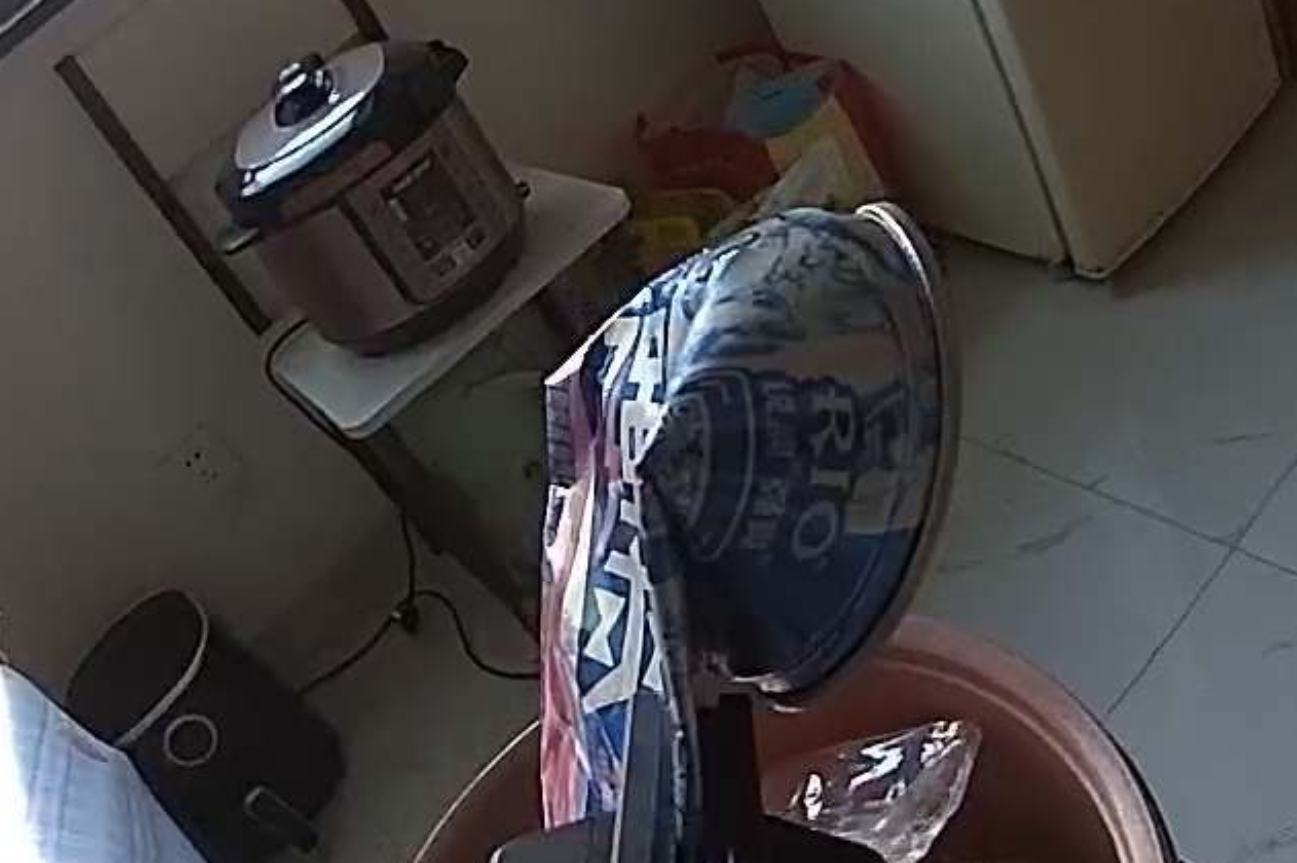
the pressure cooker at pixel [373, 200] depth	120cm
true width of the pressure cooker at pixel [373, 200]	28cm
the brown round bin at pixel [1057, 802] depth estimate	37cm
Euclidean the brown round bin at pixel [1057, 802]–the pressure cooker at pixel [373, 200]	98cm
